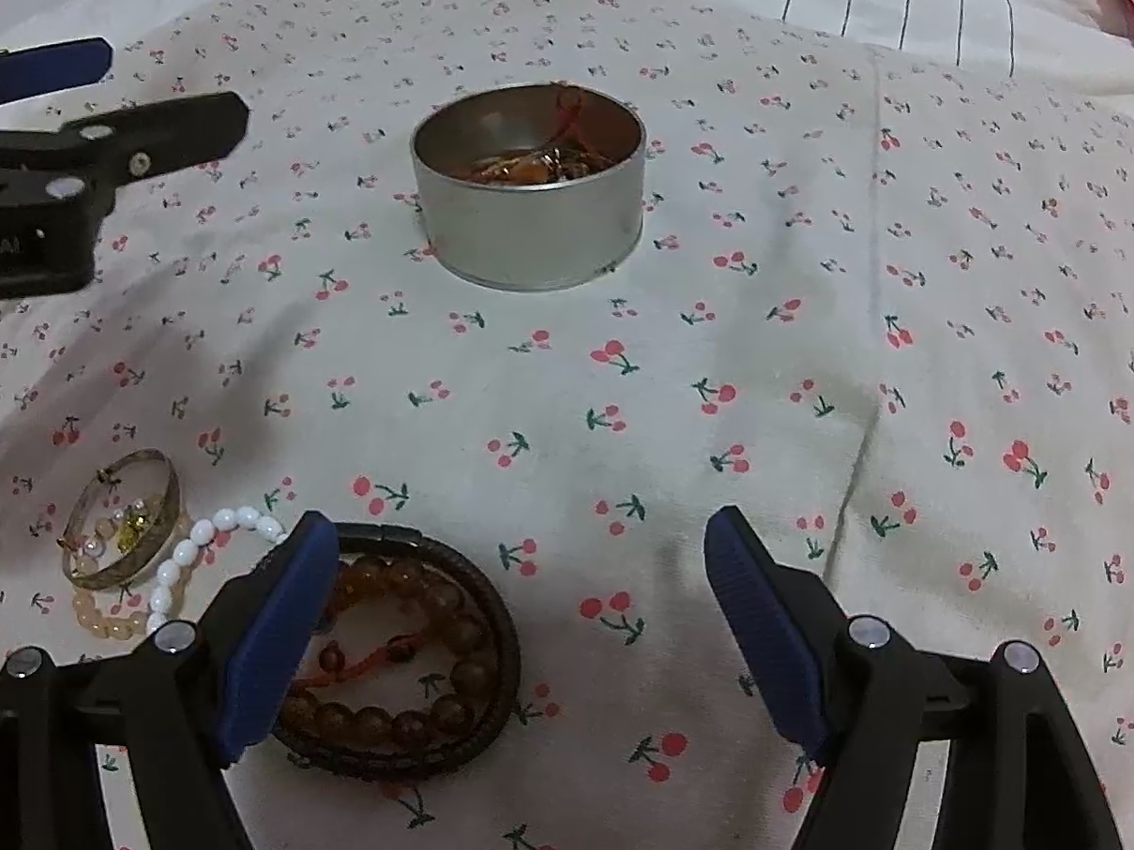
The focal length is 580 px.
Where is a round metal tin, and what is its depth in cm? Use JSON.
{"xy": [529, 211], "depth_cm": 20.5}
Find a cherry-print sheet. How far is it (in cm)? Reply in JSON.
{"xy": [894, 399], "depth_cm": 15.5}
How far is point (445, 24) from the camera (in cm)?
43.2
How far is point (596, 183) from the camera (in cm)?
20.2
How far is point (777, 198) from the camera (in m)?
0.243
